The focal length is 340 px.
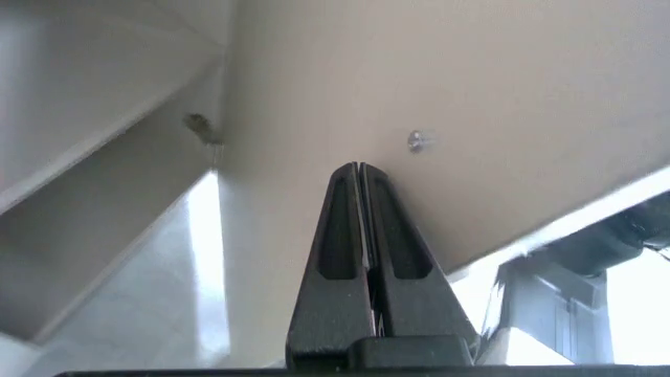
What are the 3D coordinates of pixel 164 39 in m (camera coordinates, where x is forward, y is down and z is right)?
(0.406, -0.183, -0.205)

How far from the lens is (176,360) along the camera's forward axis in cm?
59.3

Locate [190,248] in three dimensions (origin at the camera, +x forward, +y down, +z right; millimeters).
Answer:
(686, 117, -293)

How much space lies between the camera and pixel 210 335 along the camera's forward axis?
636 millimetres

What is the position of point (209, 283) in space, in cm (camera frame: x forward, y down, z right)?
(67.7, 18.5, -24.9)

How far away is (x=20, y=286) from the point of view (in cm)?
42.1

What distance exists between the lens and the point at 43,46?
0.337 metres

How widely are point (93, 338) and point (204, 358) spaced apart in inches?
7.18

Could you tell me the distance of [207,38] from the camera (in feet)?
1.425

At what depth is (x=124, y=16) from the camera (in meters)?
0.397

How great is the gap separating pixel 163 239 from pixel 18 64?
1.343 feet

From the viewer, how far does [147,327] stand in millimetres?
592

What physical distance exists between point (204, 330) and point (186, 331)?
0.103 feet

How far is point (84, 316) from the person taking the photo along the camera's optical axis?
21.76 inches

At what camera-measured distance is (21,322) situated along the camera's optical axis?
1.322 ft
